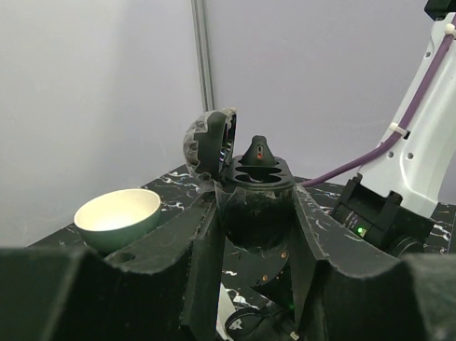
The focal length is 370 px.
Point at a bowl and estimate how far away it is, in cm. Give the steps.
Position in the image: (117, 218)
Edge pixels: (81, 236), (159, 197)
Size in the image = √((159 − 81)² + (236 − 197)²) = 87 px
True size ≈ 15.0 cm
Depth = focal length × true size / size in the image = 370 × 15.0 / 87 = 63.8 cm
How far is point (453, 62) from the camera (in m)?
0.307
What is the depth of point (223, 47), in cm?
100.9
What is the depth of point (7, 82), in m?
0.638
